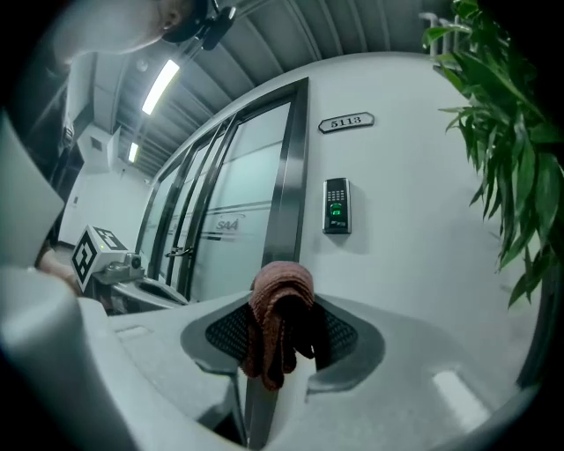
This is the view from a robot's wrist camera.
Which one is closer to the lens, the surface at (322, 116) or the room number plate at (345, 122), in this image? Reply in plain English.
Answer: The nearer to the camera, of the surface at (322, 116) and the room number plate at (345, 122), is the room number plate at (345, 122).
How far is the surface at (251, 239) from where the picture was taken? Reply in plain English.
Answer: In this image, the depth of the surface at (251, 239) is roughly 24.5 inches.
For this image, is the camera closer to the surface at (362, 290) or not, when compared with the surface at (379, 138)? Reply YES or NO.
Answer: YES
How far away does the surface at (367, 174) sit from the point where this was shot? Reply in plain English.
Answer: Looking through the camera, the surface at (367, 174) is about 15.7 inches away.
